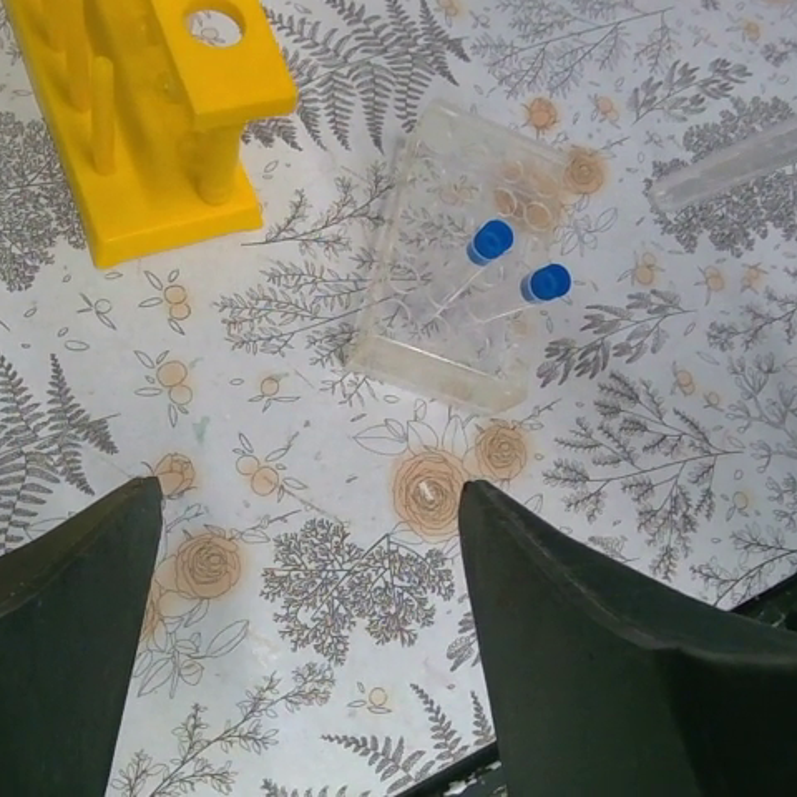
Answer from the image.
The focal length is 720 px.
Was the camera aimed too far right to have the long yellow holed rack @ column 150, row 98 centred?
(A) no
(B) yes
B

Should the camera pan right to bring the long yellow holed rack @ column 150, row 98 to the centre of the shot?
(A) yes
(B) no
B

